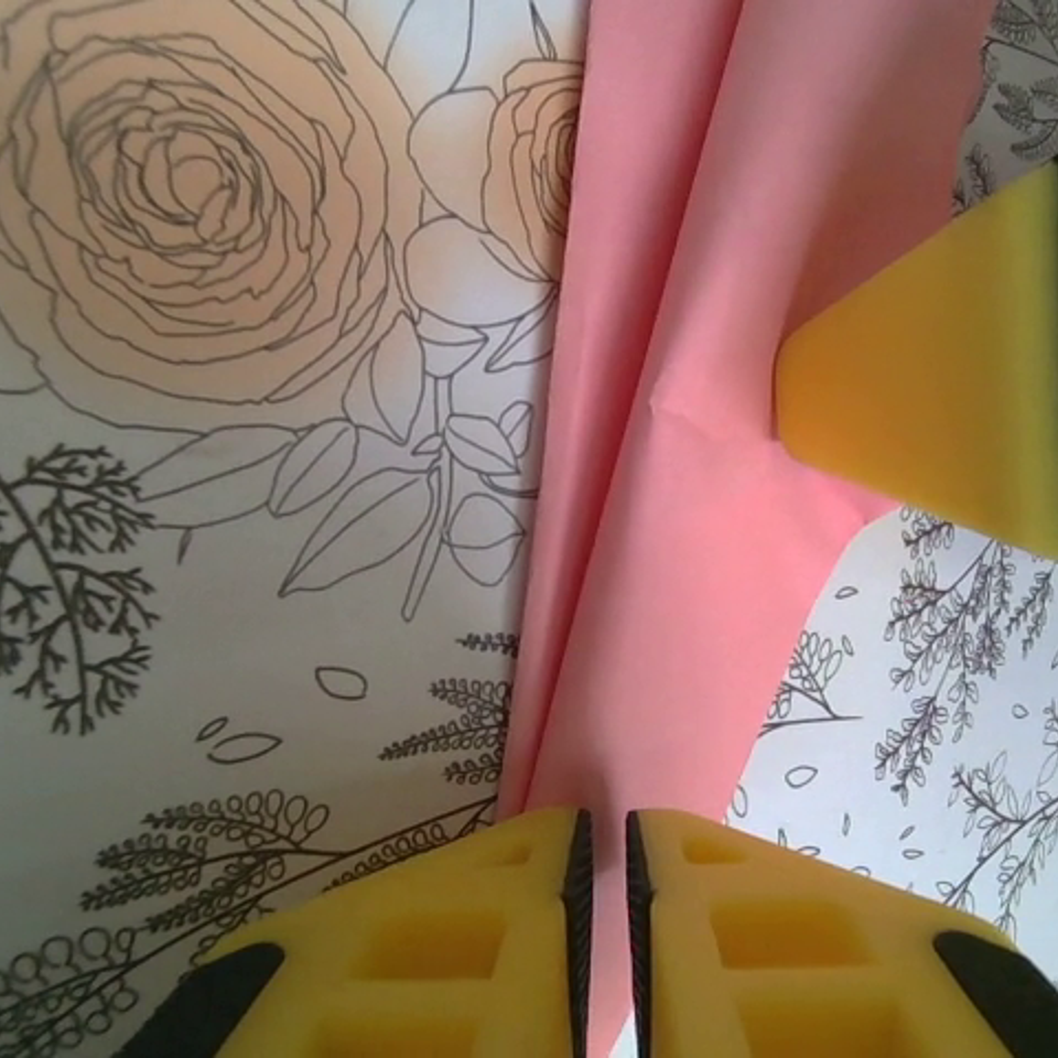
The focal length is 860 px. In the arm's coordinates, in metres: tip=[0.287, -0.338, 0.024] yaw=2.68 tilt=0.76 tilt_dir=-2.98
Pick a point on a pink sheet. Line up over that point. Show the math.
Pink sheet: pixel (708, 331)
Where the gripper would land: (583, 831)
Offset right in the image ≈ 0.016 m
Offset up in the image ≈ 0.057 m
Image right, in the arm's axes = (cos(yaw), sin(yaw)) = (cos(2.68), sin(2.68)) = (-0.895, 0.445)
Image up, in the arm's axes = (-sin(yaw), cos(yaw)) = (-0.445, -0.895)
Move = offset right × image right + offset up × image up = 0.016 × (-0.895, 0.445) + 0.057 × (-0.445, -0.895) = (-0.040, -0.044) m
New position = tip + move = (0.287, -0.338) + (-0.040, -0.044) = (0.247, -0.382) m
Distance to move = √((-0.040)² + (-0.044)²) = 0.059 m
Already lined up (within 0.02 m)? 0.059 ≥ 0.02, so no
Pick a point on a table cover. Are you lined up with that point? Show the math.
Table cover: pixel (170, 664)
Where the gripper would land: (583, 831)
Offset right in the image ≈ -0.041 m
Offset up in the image ≈ 0.024 m
Image right, in the arm's axes = (cos(yaw), sin(yaw)) = (cos(2.68), sin(2.68)) = (-0.895, 0.445)
Image up, in the arm's axes = (-sin(yaw), cos(yaw)) = (-0.445, -0.895)
Move = offset right × image right + offset up × image up = -0.041 × (-0.895, 0.445) + 0.024 × (-0.445, -0.895) = (0.026, -0.040) m
New position = tip + move = (0.287, -0.338) + (0.026, -0.040) = (0.313, -0.378) m
Distance to move = √(0.026² + (-0.040)²) = 0.048 m
Lined up (within 0.02 m)? 0.048 ≥ 0.02, so no
